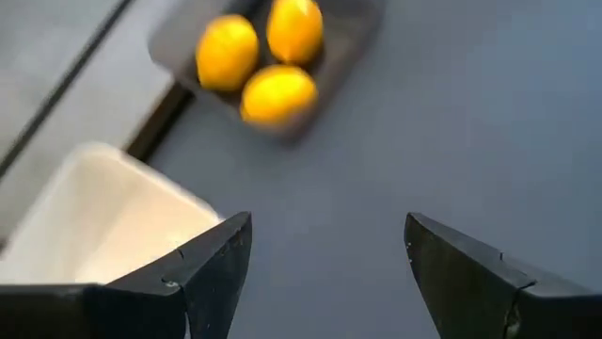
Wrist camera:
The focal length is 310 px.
<question>Let me know whether the white basket at <94, 207> is farther from the camera than 10 centimetres.</question>
<answer>Yes.</answer>
<question>Estimate how far from the lens point <579, 187> is. No need to be exact.</question>
<answer>Roughly 25 centimetres.</answer>
<question>Give an estimate of the distance between point <140, 228> and the white basket at <94, 207>. No need to be exact.</question>
<answer>Roughly 5 centimetres.</answer>
<question>Say the depth of point <453, 257>. No need to be exact.</question>
<answer>Roughly 8 centimetres.</answer>
<question>What is the depth value of point <156, 218>? No need to be exact.</question>
<answer>Roughly 30 centimetres.</answer>
<question>What's the depth of point <439, 169> in this frame? No need to be exact.</question>
<answer>Roughly 27 centimetres.</answer>
